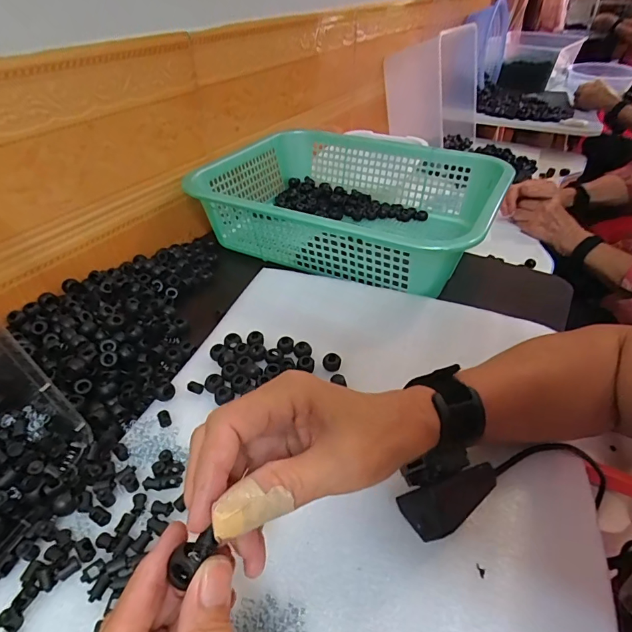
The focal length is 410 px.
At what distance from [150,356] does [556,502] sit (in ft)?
1.231

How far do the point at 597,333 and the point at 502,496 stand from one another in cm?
15.2

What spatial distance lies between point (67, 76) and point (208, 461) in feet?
1.400

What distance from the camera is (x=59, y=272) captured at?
1.533ft

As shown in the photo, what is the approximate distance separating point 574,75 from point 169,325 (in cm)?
195.2

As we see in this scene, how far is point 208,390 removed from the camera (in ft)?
1.236

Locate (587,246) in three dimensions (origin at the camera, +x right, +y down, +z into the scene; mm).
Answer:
(496, -127, 750)

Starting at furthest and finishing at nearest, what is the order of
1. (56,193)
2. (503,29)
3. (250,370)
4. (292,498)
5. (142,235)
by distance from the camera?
(503,29) → (142,235) → (56,193) → (250,370) → (292,498)

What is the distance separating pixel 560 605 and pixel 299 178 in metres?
0.668

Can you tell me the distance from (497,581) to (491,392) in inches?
4.64

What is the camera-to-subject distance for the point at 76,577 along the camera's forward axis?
0.261m

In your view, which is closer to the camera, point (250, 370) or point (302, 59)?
point (250, 370)

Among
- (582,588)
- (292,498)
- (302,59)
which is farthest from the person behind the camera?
(302,59)

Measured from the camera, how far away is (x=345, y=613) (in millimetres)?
247

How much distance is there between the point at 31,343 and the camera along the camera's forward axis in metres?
0.392

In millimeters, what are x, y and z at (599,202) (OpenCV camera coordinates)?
(593, -237, 859)

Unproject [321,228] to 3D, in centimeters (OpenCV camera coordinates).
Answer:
(0.6, -9.7, 45.6)

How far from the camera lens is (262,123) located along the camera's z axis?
0.708m

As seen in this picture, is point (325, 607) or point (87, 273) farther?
point (87, 273)

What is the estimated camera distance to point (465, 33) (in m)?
1.036

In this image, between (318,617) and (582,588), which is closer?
(318,617)

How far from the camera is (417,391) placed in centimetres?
25.6

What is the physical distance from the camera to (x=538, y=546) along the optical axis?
0.283m
